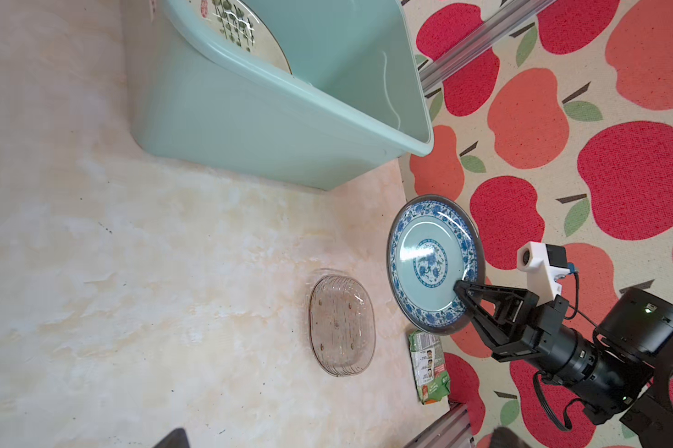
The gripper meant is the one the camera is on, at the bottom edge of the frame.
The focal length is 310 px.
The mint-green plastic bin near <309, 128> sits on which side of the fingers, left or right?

Easy: left.

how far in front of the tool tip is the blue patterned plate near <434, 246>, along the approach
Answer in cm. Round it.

28 cm or so.

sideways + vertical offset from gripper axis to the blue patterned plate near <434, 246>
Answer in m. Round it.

In the gripper's own frame, pointing the fingers straight at the blue patterned plate near <434, 246> calls for a shift of 0.12 m right and 0.06 m down.

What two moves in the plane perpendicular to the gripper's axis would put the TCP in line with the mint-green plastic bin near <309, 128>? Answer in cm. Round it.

It's 3 cm left and 6 cm up in the gripper's frame.

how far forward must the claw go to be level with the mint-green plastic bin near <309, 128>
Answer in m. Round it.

About 0.30 m.

